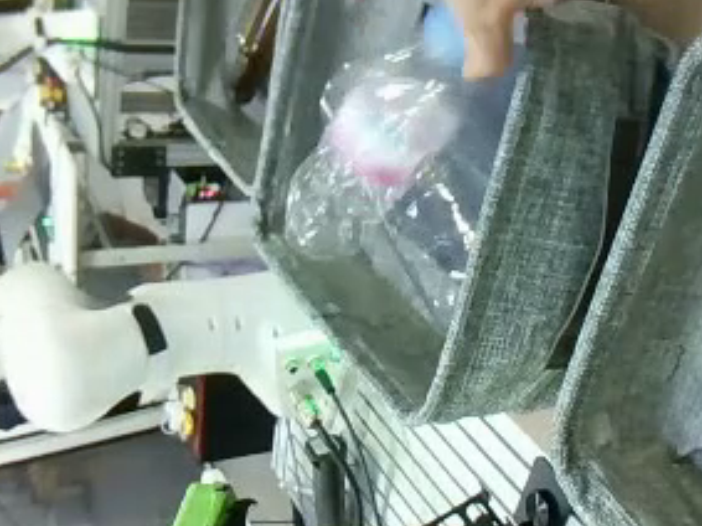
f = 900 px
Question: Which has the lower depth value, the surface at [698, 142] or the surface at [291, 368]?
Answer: the surface at [698, 142]

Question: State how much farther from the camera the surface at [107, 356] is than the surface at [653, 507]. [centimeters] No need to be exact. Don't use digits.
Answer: sixty-one centimetres

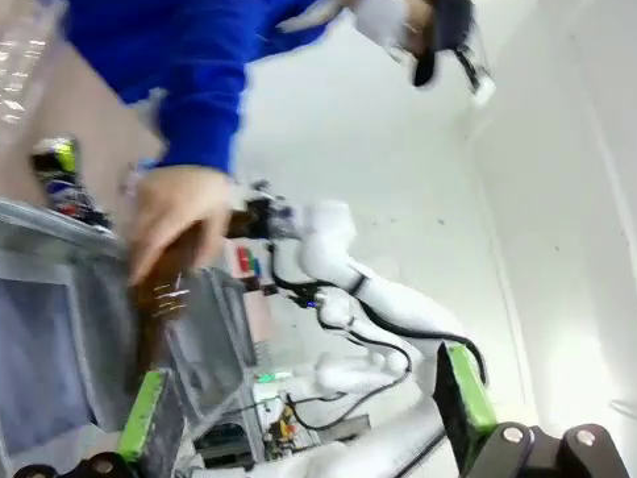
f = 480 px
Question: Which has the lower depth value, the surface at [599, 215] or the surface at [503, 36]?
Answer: the surface at [599, 215]

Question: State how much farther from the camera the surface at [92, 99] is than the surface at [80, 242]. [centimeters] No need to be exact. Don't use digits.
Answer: twenty-three centimetres

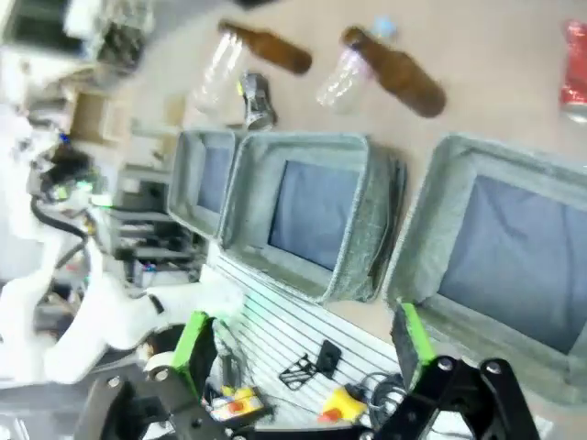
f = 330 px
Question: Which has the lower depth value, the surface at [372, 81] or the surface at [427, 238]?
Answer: the surface at [427, 238]

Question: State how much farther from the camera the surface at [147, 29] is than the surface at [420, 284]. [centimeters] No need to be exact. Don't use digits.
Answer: three hundred sixty-three centimetres

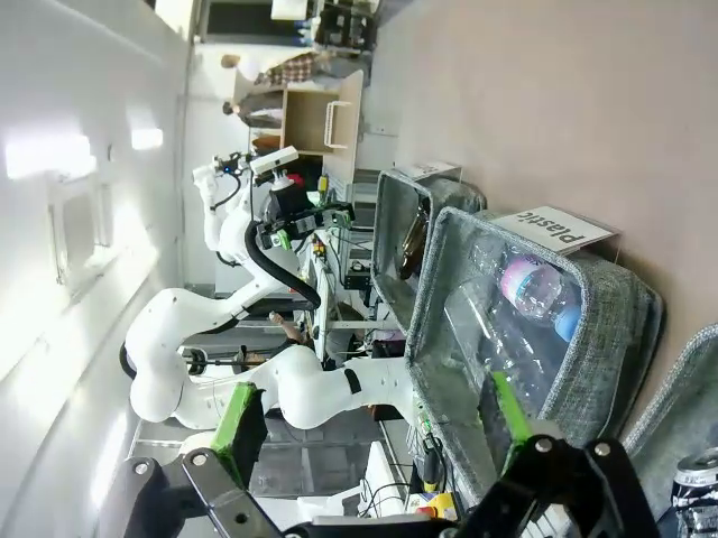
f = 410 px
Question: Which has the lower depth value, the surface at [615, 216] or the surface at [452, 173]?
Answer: the surface at [615, 216]

